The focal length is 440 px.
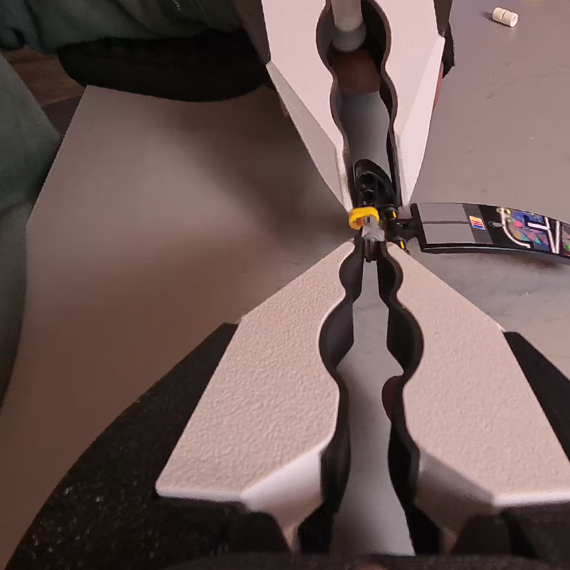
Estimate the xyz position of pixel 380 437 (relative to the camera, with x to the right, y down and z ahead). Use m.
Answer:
(0.037, 0.058, 0.163)

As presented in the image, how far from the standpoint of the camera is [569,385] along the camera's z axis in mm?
73

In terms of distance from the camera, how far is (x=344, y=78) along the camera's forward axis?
0.741ft

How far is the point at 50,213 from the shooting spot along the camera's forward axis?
0.287 meters

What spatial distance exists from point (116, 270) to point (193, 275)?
0.141 feet

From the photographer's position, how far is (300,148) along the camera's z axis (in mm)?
264

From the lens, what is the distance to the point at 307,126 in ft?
0.546

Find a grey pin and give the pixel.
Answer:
[372, 232]

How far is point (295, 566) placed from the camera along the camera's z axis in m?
0.053

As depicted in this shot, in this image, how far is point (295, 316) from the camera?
100 mm

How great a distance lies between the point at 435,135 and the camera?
0.241 meters

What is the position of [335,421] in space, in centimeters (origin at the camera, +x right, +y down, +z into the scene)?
(0.9, 2.3, 7.4)

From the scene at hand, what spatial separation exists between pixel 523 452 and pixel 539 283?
0.452 ft
